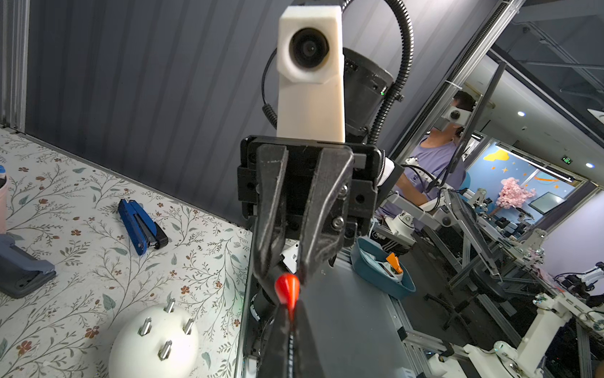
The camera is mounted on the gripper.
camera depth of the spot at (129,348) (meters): 0.314
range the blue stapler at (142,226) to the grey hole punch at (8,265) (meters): 0.212
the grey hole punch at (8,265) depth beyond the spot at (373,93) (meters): 0.160
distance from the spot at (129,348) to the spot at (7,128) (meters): 0.695
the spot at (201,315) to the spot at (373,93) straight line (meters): 0.508
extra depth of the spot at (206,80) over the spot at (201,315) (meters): 0.121
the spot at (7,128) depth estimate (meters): 0.578
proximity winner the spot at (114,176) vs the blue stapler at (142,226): blue stapler at (142,226)
